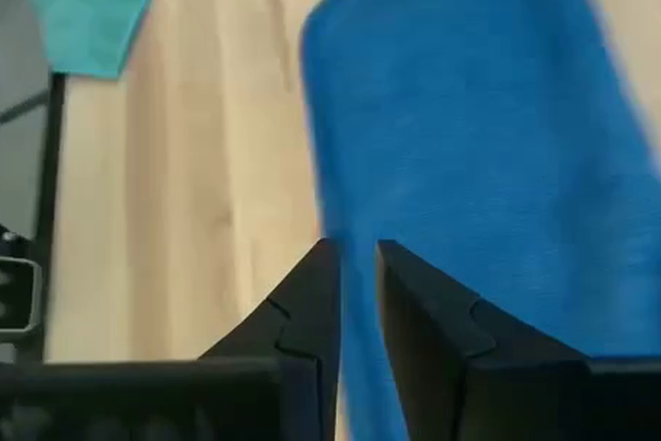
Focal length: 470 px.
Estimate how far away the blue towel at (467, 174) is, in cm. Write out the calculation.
Real span ≈ 13.9 cm
Edge pixels: (322, 212), (639, 130)
Apparent span = sqrt((639 - 322)^2 + (212 - 130)^2) = 327 px
Depth = focal length * real span / apparent span = 470 * 13.9 / 327 = 20.0 cm
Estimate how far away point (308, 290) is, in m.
0.077
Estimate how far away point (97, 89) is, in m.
0.340
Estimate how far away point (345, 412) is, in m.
0.200
